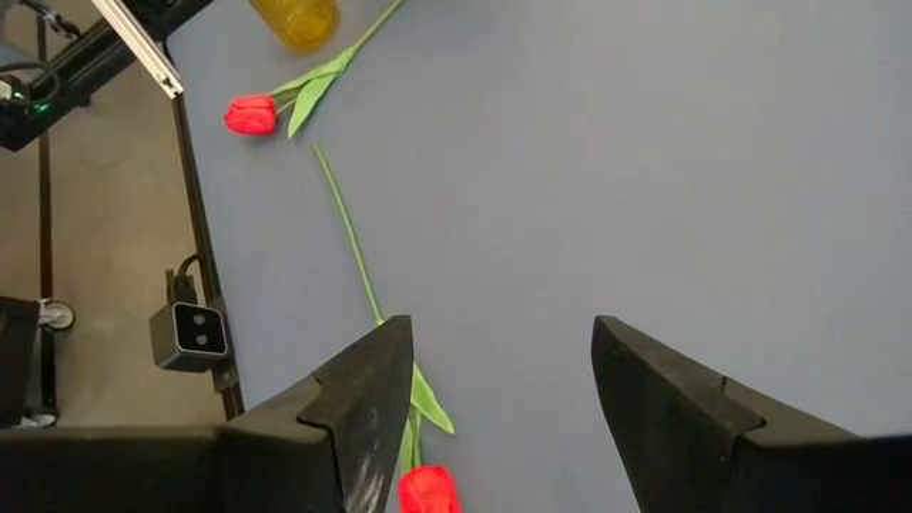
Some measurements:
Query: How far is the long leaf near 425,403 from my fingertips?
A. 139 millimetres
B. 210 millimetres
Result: B. 210 millimetres
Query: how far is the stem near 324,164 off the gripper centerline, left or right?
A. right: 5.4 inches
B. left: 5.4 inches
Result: B. left: 5.4 inches
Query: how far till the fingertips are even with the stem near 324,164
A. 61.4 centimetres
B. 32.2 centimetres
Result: B. 32.2 centimetres
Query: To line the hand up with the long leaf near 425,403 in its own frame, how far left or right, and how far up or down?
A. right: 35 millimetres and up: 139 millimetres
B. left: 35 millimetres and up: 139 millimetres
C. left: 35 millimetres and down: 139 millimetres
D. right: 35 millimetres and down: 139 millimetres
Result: C. left: 35 millimetres and down: 139 millimetres
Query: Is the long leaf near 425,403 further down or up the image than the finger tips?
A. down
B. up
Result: A. down
